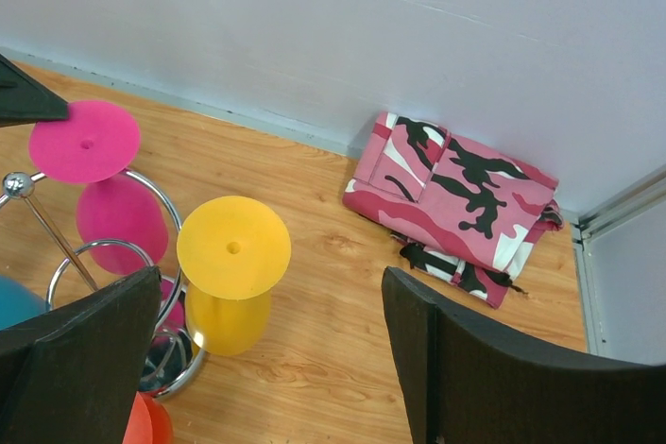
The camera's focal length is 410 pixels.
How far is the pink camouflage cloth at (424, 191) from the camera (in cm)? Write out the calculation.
Real size: about 25.7 cm
Endpoints: (360, 159), (532, 246)
Size in the image = sqrt((532 - 360)^2 + (246 - 159)^2) = 193 px
Depth = focal length * real size / size in the image = 410 * 25.7 / 193 = 54.6 cm
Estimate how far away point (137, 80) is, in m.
0.653
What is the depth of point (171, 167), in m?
0.577
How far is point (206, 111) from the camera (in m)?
0.650
